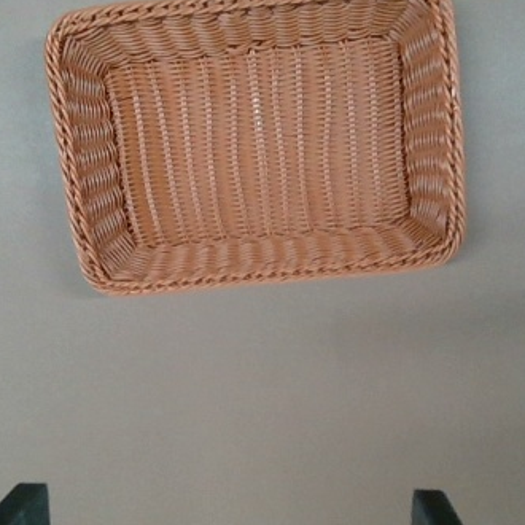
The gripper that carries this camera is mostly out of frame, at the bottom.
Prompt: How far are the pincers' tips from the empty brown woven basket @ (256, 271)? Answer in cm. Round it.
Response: Around 40 centimetres.

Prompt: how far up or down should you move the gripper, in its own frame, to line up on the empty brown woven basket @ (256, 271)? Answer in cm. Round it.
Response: Up 4 centimetres.

